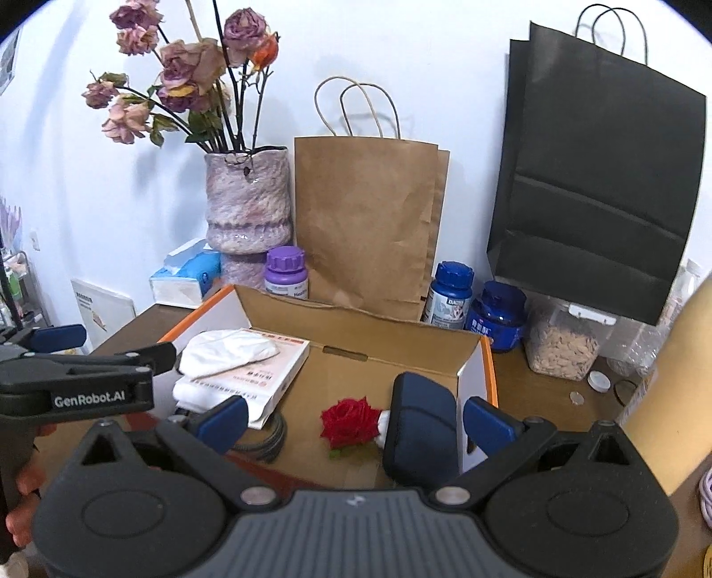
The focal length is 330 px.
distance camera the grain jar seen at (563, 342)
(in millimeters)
381
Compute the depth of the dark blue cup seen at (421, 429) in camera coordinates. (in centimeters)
27.5
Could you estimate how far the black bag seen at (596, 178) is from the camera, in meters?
0.271
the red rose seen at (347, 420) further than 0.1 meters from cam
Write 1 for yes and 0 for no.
1
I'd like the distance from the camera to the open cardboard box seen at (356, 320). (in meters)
0.396
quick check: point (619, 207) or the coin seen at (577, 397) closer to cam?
point (619, 207)
